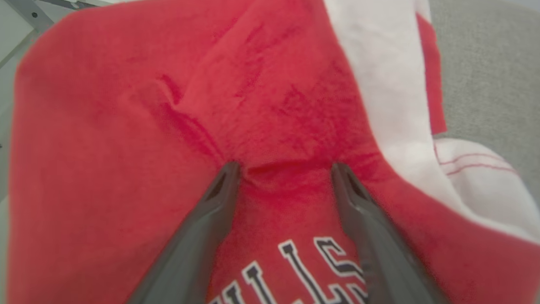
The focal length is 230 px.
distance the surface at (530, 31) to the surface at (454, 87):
86 mm
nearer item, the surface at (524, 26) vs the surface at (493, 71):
the surface at (493, 71)
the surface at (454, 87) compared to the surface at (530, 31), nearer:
the surface at (454, 87)
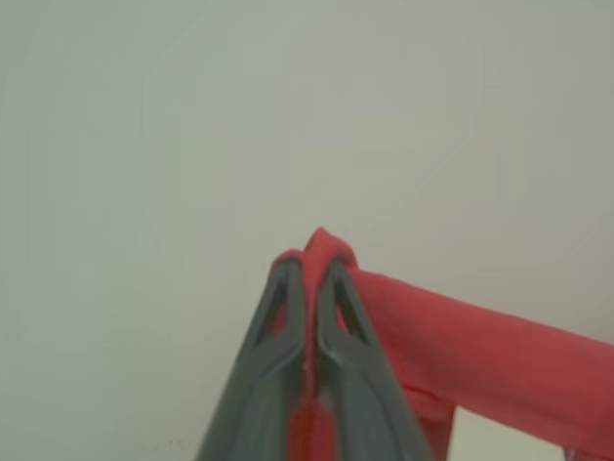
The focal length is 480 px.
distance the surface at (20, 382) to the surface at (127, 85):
141 mm
